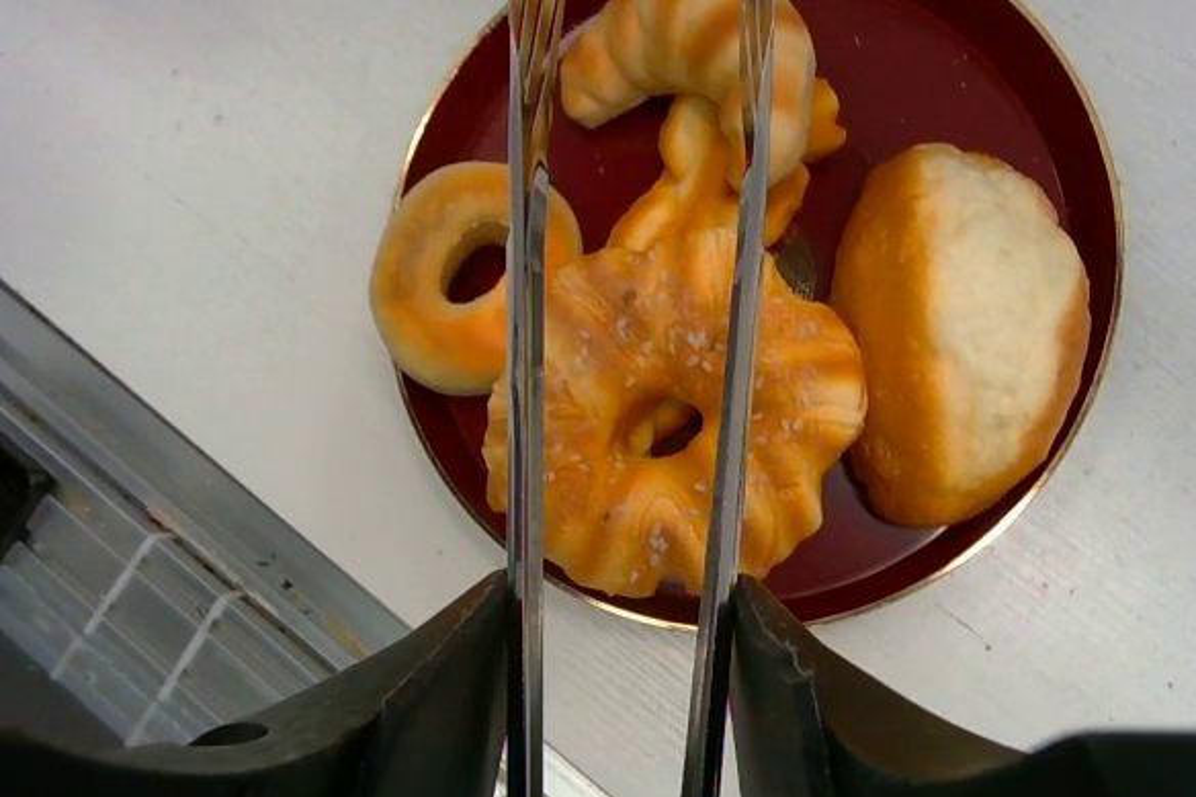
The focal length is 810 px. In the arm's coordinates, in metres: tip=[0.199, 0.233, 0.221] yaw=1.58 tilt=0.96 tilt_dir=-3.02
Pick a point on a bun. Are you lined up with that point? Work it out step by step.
Bun: pixel (963, 328)
Where the gripper would land, going straight down: (702, 573)
Error right in the image ≈ 0.092 m
Error up in the image ≈ 0.085 m
Image right, in the arm's axes = (cos(yaw), sin(yaw)) = (cos(1.58), sin(1.58)) = (-0.009, 1.000)
Image up, in the arm's axes = (-sin(yaw), cos(yaw)) = (-1.000, -0.009)
Move = error right × image right + error up × image up = 0.092 × (-0.009, 1.000) + 0.085 × (-1.000, -0.009) = (-0.086, 0.091) m
Goal = tip + move = (0.199, 0.233) + (-0.086, 0.091) = (0.113, 0.324) m
Distance to move = √((-0.086)² + 0.091²) = 0.125 m
Lined up (within 0.02 m)? 0.125 ≥ 0.02, so no
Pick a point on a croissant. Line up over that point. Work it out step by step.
Croissant: pixel (656, 52)
Where the gripper would land, going straight down: (702, 573)
Error right in the image ≈ -0.018 m
Error up in the image ≈ 0.203 m
Image right, in the arm's axes = (cos(yaw), sin(yaw)) = (cos(1.58), sin(1.58)) = (-0.009, 1.000)
Image up, in the arm's axes = (-sin(yaw), cos(yaw)) = (-1.000, -0.009)
Move = error right × image right + error up × image up = -0.018 × (-0.009, 1.000) + 0.203 × (-1.000, -0.009) = (-0.203, -0.020) m
Goal = tip + move = (0.199, 0.233) + (-0.203, -0.020) = (-0.004, 0.213) m
Distance to move = √((-0.203)² + (-0.020)²) = 0.204 m
Lined up to begin with (within 0.02 m)? 0.204 ≥ 0.02, so no
